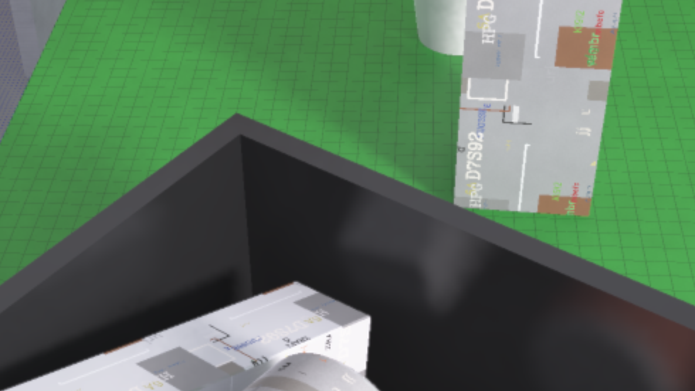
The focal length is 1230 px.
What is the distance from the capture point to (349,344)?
519 millimetres

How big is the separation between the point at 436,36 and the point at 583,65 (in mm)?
200

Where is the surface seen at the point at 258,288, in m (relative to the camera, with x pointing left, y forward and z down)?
(0.043, 0.600, 0.045)

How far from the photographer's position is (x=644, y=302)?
1.508ft

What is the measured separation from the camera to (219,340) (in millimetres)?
491

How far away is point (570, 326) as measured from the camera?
1.590ft

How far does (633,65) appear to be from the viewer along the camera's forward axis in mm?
808

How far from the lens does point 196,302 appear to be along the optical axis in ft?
1.859

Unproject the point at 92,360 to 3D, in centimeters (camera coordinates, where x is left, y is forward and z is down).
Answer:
(9.8, 46.8, 6.4)

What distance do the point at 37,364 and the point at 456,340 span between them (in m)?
0.177

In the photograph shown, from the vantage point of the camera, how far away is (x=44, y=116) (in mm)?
770

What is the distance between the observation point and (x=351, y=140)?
0.746 meters

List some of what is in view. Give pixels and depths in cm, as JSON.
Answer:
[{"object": "box", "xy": [541, 37], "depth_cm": 62.1}]

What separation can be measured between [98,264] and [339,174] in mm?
108
